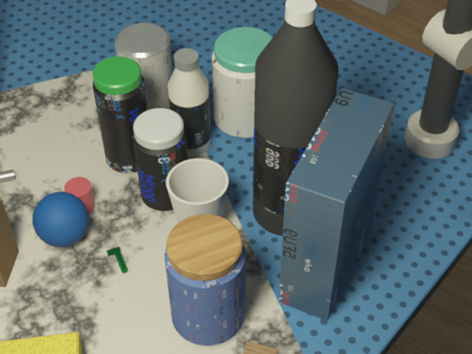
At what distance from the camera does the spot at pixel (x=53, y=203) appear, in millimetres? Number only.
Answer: 933
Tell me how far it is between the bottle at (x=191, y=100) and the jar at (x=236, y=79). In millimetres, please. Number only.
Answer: 65
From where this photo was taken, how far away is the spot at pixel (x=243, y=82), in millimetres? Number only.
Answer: 1018
